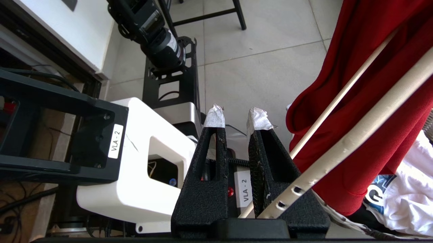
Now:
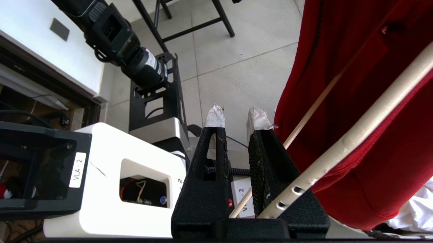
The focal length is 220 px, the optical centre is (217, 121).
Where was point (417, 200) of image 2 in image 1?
[417, 205]
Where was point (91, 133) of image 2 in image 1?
[128, 107]
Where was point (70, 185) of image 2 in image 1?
[109, 155]
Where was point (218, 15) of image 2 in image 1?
[232, 6]
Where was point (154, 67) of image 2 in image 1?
[174, 50]
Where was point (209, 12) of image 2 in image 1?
[222, 2]
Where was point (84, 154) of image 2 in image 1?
[121, 127]
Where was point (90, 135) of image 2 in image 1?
[126, 108]
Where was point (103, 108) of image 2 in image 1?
[104, 86]
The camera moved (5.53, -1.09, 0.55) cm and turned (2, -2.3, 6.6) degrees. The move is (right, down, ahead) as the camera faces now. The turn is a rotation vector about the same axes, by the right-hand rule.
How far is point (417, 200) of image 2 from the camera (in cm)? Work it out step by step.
In image 1: (417, 205)
Lens distortion: small
Corrected for the turn = (417, 205) rotated by (-2, 2.3, -6.6) degrees = (446, 192)
Parallax in x = 446 − 417 = 29 px
Pixels from centre = 446 − 217 = 229 px
Depth = (focal length × move right − pixels from centre × move ahead) ÷ parallax = (220 × 5.53 − 229 × 0.55) ÷ 29 = (1216.6 − 125.95) ÷ 29 = 1090.65 ÷ 29 = 37.6 cm
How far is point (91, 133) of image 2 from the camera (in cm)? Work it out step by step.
In image 1: (128, 107)
Lens distortion: small
Corrected for the turn = (128, 107) rotated by (-2, 2.3, -6.6) degrees = (138, 124)
Parallax in x = 138 − 91 = 47 px
Pixels from centre = 138 − 217 = -79 px
Depth = (focal length × move right − pixels from centre × move ahead) ÷ parallax = (220 × 5.53 − (-79) × 0.55) ÷ 47 = (1216.6 − (-43.45)) ÷ 47 = 1260.05 ÷ 47 = 26.8 cm
